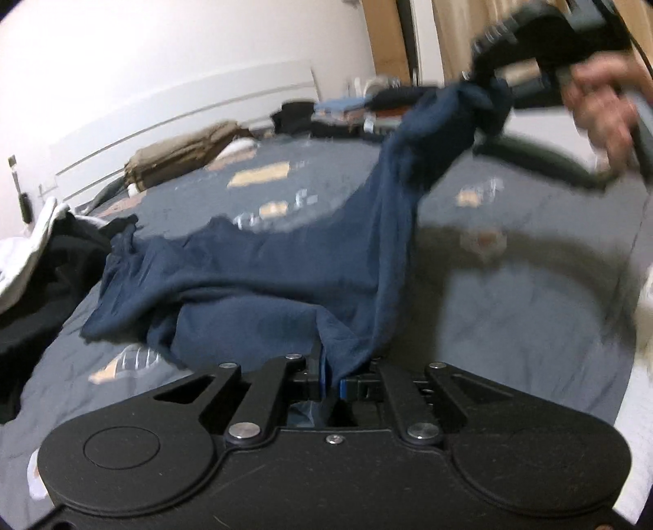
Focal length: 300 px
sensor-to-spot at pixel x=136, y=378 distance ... 224 mm.
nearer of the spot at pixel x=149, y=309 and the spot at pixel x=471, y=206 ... The spot at pixel x=149, y=309.
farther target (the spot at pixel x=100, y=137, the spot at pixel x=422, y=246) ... The spot at pixel x=100, y=137.
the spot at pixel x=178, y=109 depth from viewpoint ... 1373 mm.
